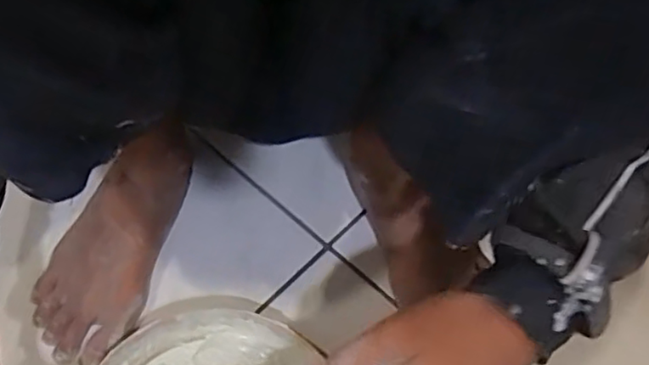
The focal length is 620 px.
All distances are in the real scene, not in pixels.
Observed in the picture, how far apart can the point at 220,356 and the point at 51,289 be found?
15.4 centimetres

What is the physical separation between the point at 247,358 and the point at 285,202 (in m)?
0.159

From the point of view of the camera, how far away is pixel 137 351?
18.57 inches

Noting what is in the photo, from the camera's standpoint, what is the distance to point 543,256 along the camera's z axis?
333 millimetres

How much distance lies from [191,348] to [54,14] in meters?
0.301

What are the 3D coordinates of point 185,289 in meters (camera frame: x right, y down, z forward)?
(-0.124, 0.096, 0.533)

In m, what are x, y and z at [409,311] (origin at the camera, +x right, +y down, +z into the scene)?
(0.047, 0.074, 0.350)

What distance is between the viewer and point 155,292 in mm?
523

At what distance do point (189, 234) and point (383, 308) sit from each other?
0.611 ft

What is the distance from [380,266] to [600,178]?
244 millimetres

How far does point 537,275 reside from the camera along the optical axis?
332 mm

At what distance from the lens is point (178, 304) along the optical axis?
1.720ft

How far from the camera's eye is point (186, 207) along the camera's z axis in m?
0.563

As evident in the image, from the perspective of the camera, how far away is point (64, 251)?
52.0 centimetres

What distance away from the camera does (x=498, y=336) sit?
33.5cm

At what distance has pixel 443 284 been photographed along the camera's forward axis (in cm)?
52.5

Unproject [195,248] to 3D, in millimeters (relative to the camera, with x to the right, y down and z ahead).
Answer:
(-118, 62, 554)
